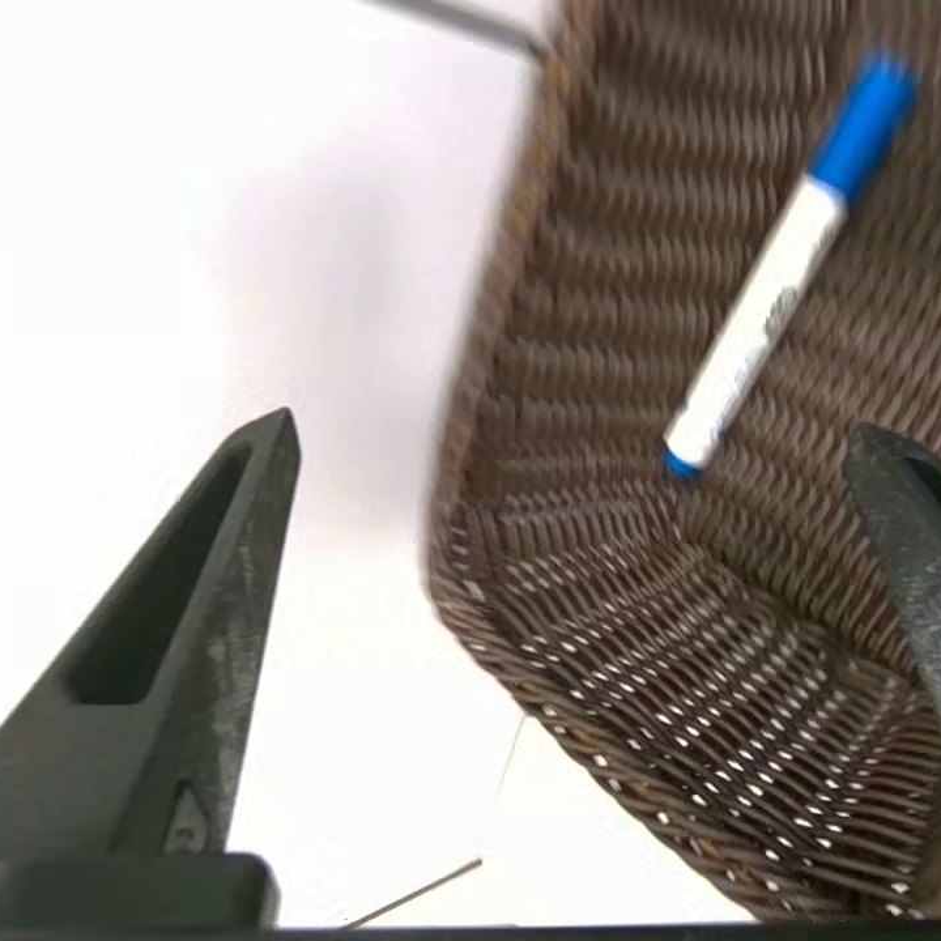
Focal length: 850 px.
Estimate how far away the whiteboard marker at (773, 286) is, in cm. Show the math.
Actual size ~ 15.0 cm
Edges: (670, 470), (900, 64)
Apparent size = sqrt((900 - 670)**2 + (470 - 64)**2) = 467 px
Depth = focal length * actual size / apparent size = 850 * 15.0 / 467 = 27.3 cm
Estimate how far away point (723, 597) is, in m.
0.303
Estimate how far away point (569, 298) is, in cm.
27.1
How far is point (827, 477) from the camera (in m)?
0.281
